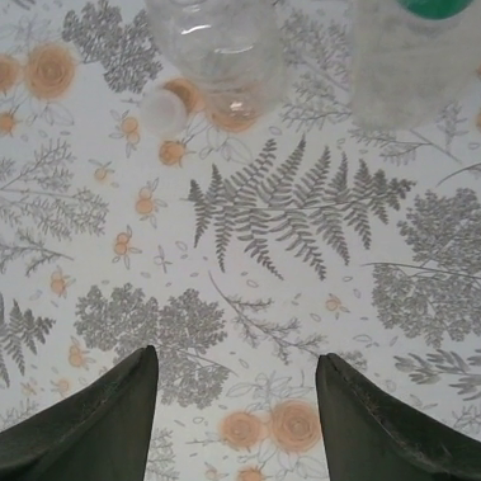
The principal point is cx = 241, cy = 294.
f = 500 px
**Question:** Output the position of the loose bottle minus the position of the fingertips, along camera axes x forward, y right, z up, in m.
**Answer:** [0.095, -0.011, 0.142]

